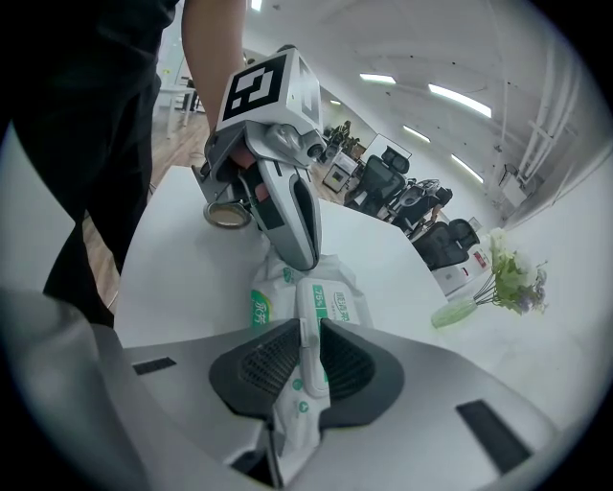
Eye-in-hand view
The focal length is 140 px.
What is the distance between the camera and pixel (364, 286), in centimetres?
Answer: 25.7cm.
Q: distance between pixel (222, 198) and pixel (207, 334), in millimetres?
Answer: 138mm.
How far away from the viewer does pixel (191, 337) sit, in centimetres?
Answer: 9.4cm.
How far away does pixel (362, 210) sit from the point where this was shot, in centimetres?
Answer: 166.5cm.
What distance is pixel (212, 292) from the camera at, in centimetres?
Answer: 12.8cm.
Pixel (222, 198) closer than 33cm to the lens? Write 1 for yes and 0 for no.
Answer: 1
